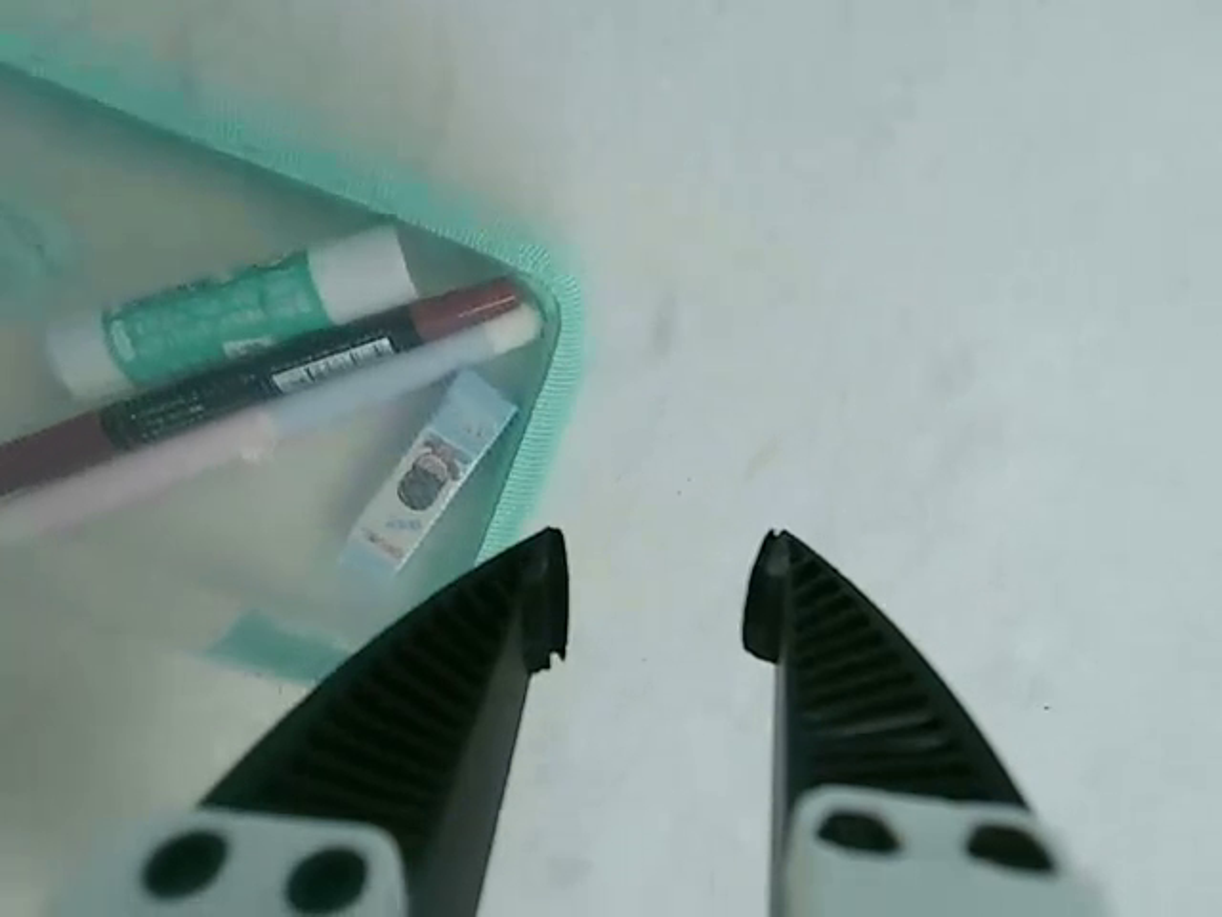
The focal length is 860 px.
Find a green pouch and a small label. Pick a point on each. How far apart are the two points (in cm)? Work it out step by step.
Green pouch: at (142, 186), depth ≈ 23.5 cm
Small label: at (346, 362), depth ≈ 24.0 cm
Difference across the image ≈ 7.1 cm
Depth difference = 24.0 − 23.5 = 0.5 cm
Total distance = √(difference across the image² + depth difference²) = √(7.1² + 0.5²) = 7.1 cm
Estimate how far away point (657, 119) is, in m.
0.237
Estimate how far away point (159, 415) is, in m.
0.236
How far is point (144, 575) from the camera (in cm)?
24.7
